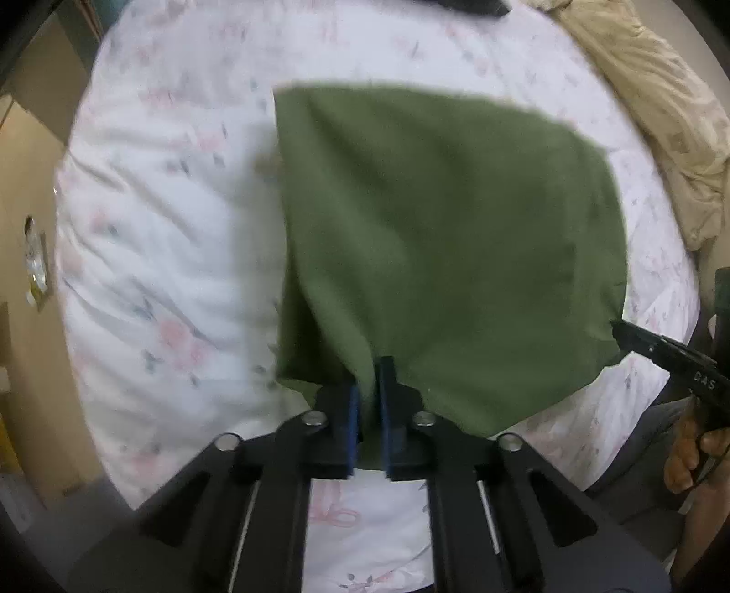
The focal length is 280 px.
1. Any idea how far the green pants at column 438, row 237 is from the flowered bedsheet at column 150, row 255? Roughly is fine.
Approx. 16 centimeters
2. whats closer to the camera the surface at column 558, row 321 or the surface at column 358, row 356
The surface at column 358, row 356
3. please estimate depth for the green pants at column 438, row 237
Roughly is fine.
Approx. 14 centimeters
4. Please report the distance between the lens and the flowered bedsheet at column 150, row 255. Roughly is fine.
Approx. 13 centimeters
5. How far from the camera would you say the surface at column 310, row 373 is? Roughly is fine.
Approx. 13 centimeters
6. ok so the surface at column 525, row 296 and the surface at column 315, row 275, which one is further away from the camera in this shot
The surface at column 525, row 296
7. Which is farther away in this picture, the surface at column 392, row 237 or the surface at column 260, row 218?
The surface at column 260, row 218
